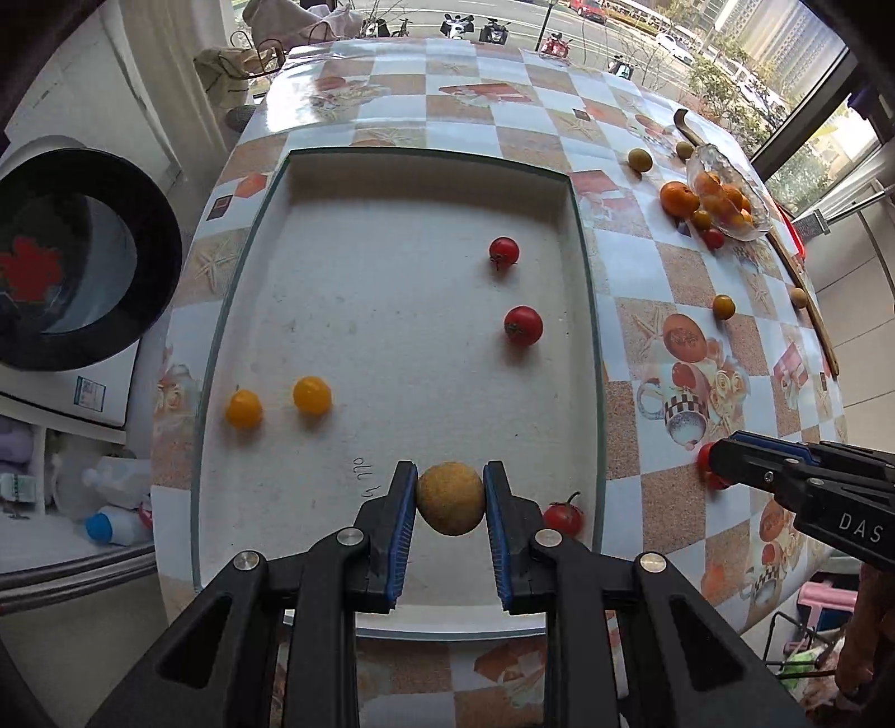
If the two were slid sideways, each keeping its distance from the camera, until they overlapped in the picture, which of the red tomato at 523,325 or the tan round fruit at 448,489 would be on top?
the tan round fruit
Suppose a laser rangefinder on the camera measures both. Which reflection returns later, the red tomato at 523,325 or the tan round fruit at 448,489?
the red tomato
